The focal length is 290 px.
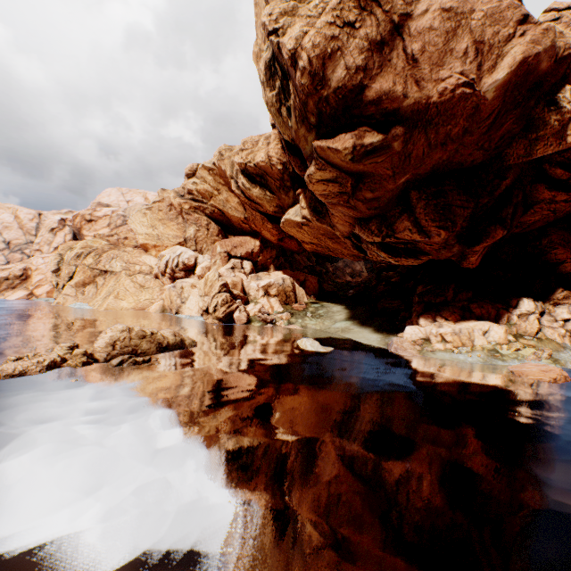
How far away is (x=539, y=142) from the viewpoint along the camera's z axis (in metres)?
24.4

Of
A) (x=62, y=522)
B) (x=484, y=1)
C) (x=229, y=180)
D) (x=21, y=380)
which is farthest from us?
(x=229, y=180)

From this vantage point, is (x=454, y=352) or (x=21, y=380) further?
(x=454, y=352)

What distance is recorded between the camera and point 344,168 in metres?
25.4

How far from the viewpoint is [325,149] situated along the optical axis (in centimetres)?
2423

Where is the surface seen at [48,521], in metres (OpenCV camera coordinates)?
(-6.64, 6.62, 8.01)

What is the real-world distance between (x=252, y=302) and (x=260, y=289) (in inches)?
111

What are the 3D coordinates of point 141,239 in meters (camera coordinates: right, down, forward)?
(-34.63, -11.04, 68.62)

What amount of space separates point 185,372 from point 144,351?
6136 millimetres

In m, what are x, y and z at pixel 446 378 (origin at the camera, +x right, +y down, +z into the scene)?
(12.88, 7.45, 22.83)

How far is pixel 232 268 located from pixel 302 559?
48947mm

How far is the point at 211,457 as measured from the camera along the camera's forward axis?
36.9ft

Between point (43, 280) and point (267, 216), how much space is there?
195ft

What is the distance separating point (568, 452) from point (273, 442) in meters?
13.3

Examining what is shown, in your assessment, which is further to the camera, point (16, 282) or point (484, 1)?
point (16, 282)

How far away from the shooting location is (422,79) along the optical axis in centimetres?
2042

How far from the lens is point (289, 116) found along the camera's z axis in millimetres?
27109

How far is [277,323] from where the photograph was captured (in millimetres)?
46000

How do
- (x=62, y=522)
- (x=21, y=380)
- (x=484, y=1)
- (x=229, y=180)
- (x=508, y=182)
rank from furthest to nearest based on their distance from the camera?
1. (x=229, y=180)
2. (x=508, y=182)
3. (x=484, y=1)
4. (x=21, y=380)
5. (x=62, y=522)

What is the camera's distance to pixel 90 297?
197ft

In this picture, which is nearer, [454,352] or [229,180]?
[454,352]

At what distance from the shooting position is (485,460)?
11938mm

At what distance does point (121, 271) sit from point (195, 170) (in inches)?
1082
